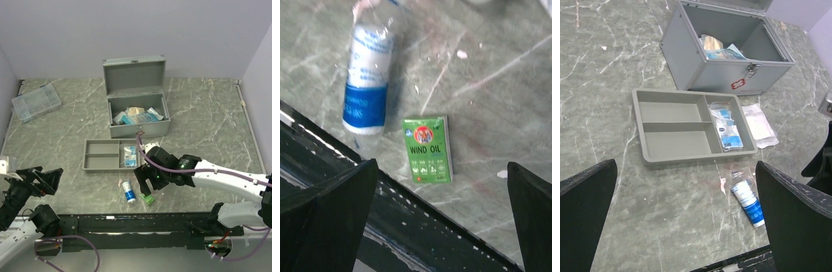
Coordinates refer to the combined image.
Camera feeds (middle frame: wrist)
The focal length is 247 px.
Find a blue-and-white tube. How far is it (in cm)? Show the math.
Location: (366, 78)
Edges: (361, 134), (373, 24)
Span in the image = √((373 - 361)² + (134 - 24)²) = 111 px
Real span ≈ 8.2 cm
Depth = focal length × real span / span in the image = 247 × 8.2 / 111 = 18.2 cm
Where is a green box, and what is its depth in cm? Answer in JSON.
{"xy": [428, 148], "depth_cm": 19.9}
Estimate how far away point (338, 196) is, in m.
0.099
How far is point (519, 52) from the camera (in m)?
0.177
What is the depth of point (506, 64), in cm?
18.2
